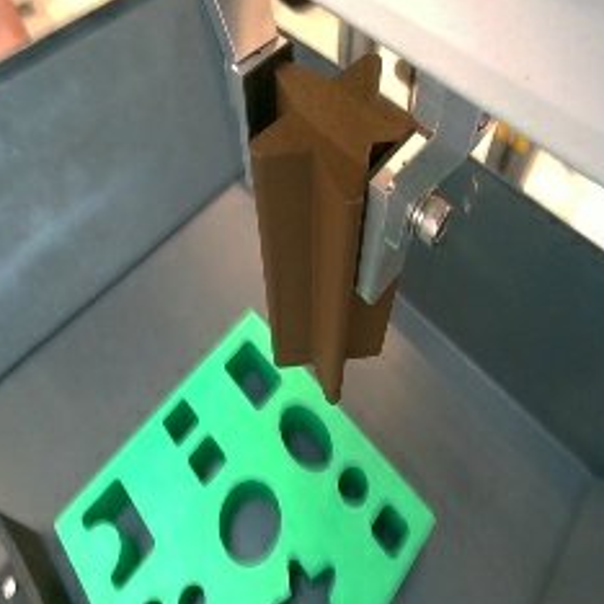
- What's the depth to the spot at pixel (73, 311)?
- ~480 mm
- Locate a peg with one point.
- (163, 494)
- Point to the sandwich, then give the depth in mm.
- not visible
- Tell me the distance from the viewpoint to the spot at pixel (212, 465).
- ~391 mm
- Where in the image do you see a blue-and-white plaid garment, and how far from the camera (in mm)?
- no blue-and-white plaid garment visible
